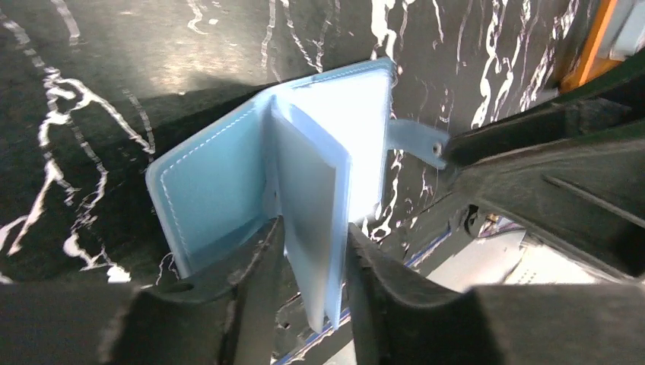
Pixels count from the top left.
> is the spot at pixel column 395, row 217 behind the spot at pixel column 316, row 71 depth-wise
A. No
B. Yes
B
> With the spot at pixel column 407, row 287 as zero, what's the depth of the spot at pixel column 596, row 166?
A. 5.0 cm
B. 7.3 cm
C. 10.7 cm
A
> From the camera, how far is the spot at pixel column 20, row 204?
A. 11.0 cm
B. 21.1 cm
A
